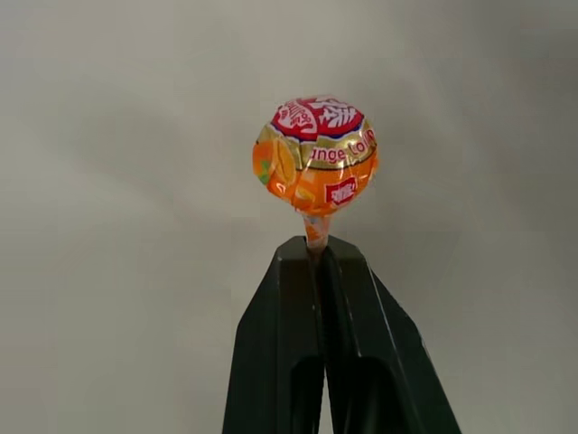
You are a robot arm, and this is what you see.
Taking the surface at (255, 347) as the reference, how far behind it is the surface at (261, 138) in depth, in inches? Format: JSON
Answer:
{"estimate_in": 0.9}
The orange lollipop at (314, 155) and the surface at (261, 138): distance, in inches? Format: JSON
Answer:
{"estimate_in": 0.6}
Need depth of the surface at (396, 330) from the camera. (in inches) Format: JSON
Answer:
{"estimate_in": 2.5}
